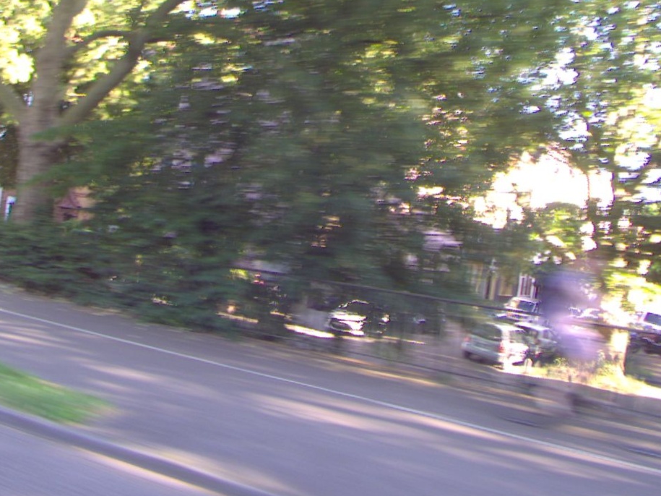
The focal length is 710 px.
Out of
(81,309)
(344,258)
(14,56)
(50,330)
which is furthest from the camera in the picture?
(14,56)

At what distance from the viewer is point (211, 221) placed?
10895 millimetres

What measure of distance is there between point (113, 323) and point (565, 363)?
6.36 metres

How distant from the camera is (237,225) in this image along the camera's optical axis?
35.8 ft

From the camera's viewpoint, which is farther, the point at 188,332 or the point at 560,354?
the point at 188,332

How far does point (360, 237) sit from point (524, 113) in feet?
11.5

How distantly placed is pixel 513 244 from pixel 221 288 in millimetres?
4244

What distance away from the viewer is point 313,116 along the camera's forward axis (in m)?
8.76

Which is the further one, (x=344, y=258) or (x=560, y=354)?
(x=344, y=258)

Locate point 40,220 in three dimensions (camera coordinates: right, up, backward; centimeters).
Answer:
(-551, 49, -1306)

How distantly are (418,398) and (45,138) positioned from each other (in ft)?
23.9

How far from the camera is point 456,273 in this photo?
1053cm

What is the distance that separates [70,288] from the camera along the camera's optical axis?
1173 centimetres

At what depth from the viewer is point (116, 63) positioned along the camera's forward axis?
41.4ft

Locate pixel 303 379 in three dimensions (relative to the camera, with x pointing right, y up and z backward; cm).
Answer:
(-32, -143, -802)

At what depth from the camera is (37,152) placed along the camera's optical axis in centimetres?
1304

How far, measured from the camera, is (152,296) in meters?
11.1

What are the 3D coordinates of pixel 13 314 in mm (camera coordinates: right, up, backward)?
(-4561, -918, -9890)

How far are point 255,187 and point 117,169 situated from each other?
4208 millimetres

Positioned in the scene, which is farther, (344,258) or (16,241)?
(16,241)

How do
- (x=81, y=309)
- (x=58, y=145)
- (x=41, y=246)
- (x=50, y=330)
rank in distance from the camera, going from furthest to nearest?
(x=58, y=145) > (x=41, y=246) > (x=81, y=309) > (x=50, y=330)

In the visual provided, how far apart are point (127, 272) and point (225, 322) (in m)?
2.27

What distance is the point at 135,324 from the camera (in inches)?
414
